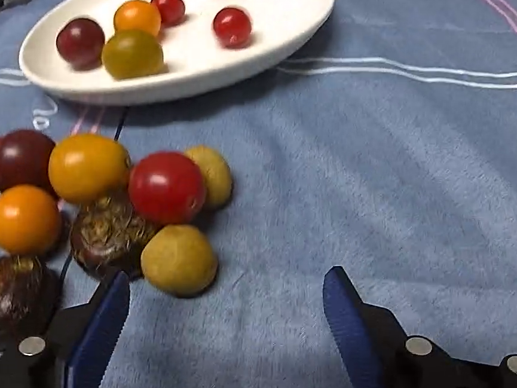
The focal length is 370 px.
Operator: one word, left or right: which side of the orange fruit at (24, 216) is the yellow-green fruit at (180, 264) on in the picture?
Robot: right
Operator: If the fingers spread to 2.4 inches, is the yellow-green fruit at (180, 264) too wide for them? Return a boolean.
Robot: false
